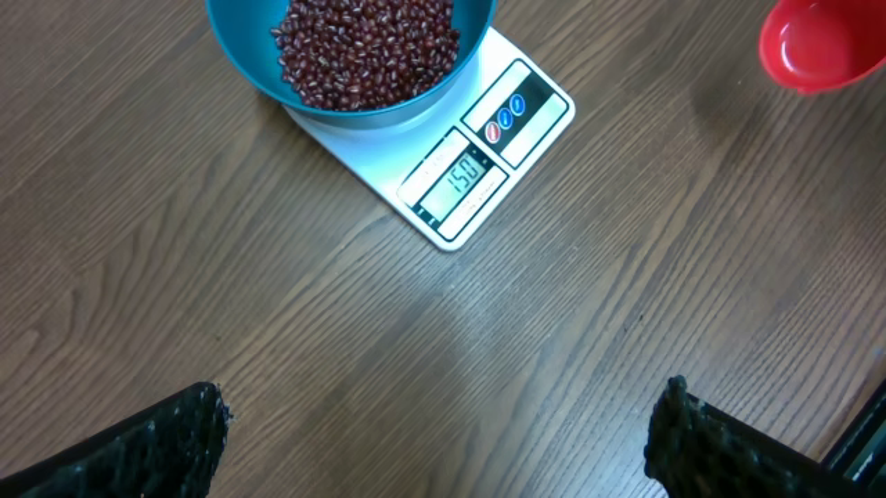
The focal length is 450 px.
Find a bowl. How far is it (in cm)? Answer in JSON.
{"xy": [251, 21], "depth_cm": 28.5}
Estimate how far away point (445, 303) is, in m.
0.34
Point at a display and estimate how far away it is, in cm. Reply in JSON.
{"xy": [465, 172], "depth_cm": 32.9}
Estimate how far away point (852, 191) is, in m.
0.35
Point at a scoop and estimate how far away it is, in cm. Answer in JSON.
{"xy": [823, 36], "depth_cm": 27.0}
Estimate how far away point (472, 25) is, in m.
0.29
